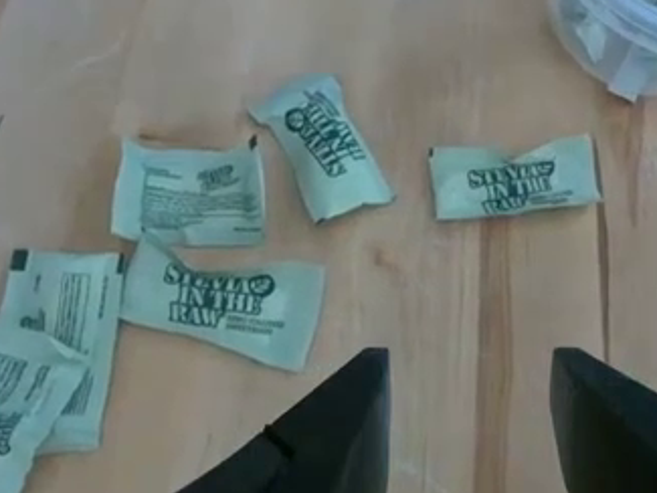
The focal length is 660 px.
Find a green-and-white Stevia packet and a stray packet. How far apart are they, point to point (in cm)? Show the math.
Green-and-white Stevia packet: at (488, 184), depth ≈ 23.3 cm
Stray packet: at (342, 184), depth ≈ 21.9 cm
Gap across the image ≈ 5.0 cm
Depth gap = 23.3 − 21.9 = 1.4 cm
Distance = √(gap across the image² + depth gap²) = √(5.0² + 1.4²) = 5.2 cm
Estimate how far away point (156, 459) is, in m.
0.187
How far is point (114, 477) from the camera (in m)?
0.183
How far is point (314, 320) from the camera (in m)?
0.208
